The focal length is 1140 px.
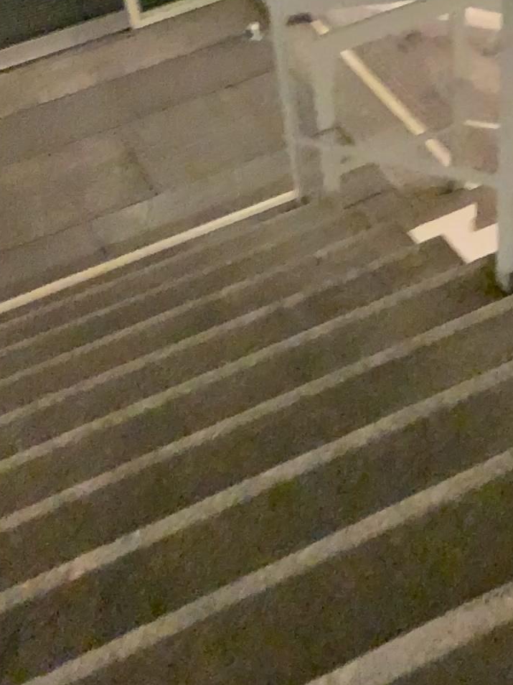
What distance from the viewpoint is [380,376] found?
255 centimetres

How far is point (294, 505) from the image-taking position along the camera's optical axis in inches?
84.0

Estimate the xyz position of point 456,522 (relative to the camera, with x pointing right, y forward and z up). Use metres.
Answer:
(0.33, 1.91, -0.29)

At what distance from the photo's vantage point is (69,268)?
14.4 ft

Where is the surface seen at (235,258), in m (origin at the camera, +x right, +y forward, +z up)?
(-0.07, 3.88, 0.29)

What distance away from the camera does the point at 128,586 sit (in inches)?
81.4

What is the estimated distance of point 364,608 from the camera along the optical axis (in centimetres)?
181

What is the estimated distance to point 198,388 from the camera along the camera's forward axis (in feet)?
9.32

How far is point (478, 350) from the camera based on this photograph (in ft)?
8.30

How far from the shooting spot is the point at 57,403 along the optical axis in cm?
305

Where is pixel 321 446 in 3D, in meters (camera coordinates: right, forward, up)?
(0.13, 2.31, -0.21)

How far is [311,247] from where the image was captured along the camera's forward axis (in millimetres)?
3763
